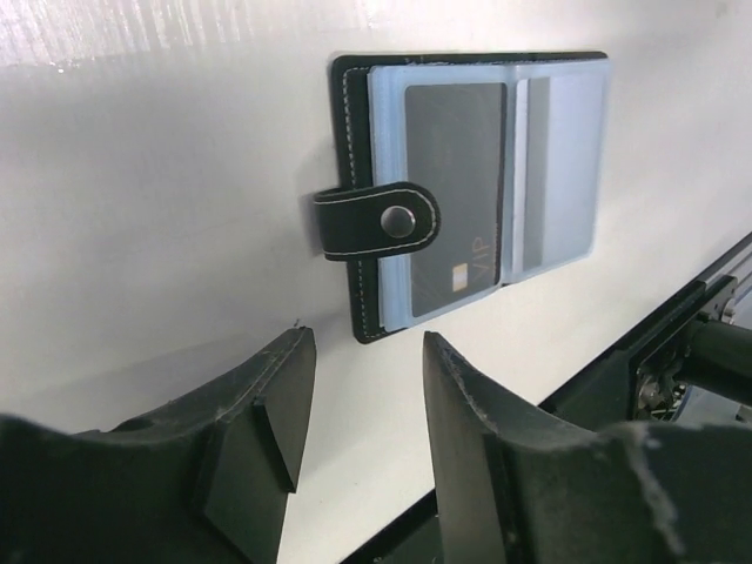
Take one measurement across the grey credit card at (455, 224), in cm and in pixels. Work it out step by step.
Actual size ≈ 8.5 cm
Opposite edges: (455, 85), (455, 301)
Size in pixels = 301 - 85 = 216 px
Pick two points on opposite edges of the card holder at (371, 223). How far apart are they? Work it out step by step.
Actual size ≈ 9.9 cm
Opposite edges: (459, 55), (463, 304)
Size in pixels = sqrt((463 - 459)^2 + (304 - 55)^2) = 249 px
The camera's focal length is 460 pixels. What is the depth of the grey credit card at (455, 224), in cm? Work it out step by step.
Depth = focal length * actual size / size in pixels = 460 * 8.5 / 216 = 18.1 cm
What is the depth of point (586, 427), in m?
0.34
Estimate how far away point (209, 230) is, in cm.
13.4
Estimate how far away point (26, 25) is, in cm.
9.8
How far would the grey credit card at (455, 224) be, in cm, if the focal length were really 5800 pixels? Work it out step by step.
Depth = focal length * actual size / size in pixels = 5800 * 8.5 / 216 = 228.2 cm
